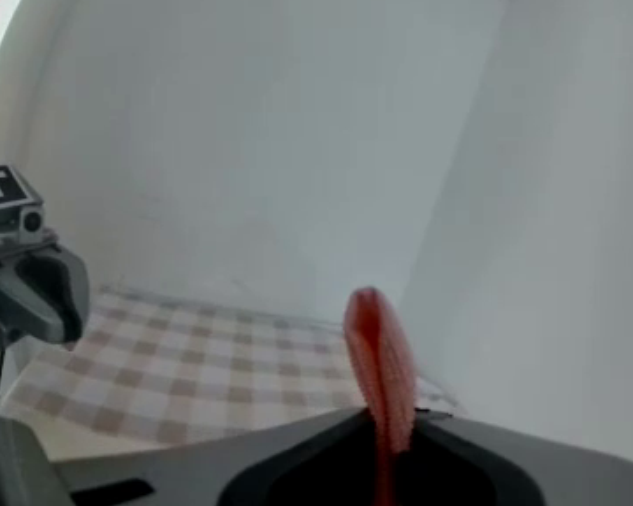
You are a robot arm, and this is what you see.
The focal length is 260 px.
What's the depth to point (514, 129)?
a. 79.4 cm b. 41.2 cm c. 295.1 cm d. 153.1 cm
b

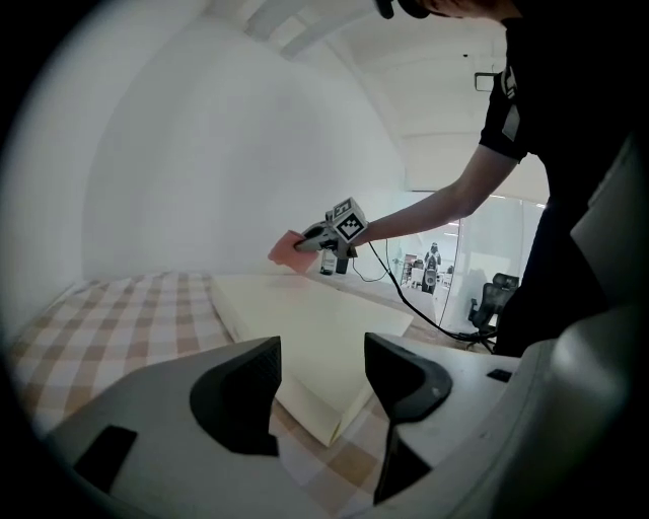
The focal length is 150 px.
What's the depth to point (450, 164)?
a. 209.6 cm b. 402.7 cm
a

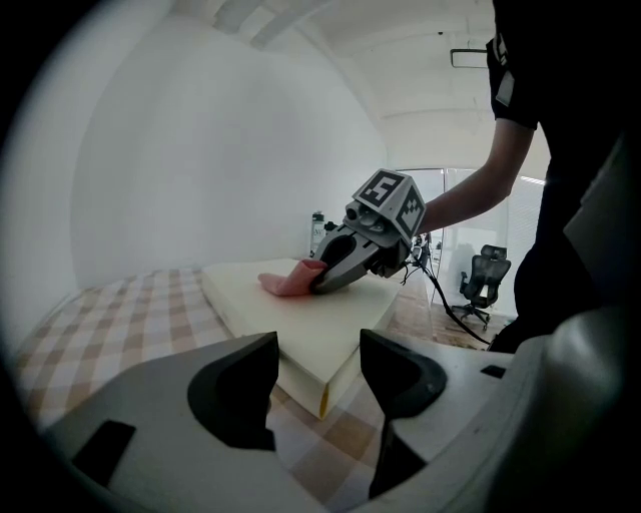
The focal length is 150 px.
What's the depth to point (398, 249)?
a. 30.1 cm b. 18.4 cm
b

